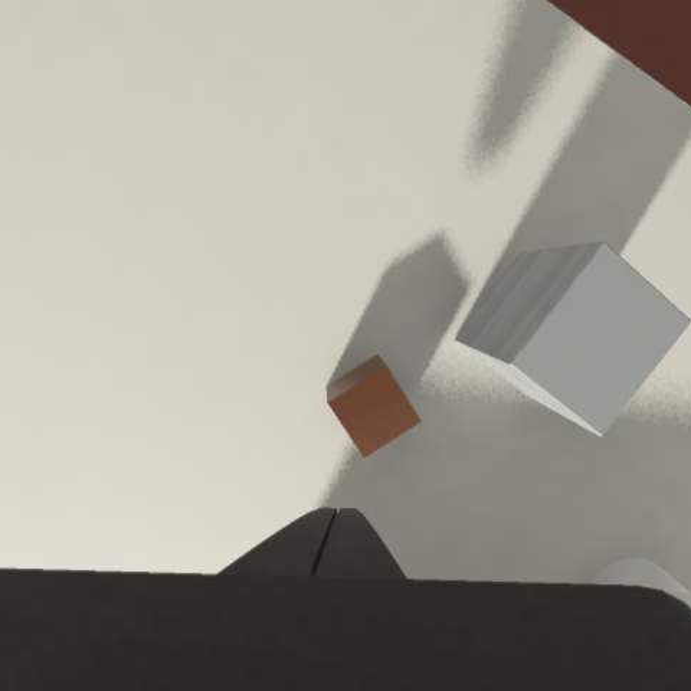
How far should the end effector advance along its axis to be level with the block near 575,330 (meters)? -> 0.006m
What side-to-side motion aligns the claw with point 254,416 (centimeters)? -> left: 3.6cm
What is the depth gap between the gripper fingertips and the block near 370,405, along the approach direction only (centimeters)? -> 2.9cm
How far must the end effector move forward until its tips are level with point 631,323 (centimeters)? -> 0.8cm
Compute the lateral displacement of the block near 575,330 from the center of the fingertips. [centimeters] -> right: 6.5cm
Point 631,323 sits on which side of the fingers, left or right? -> right
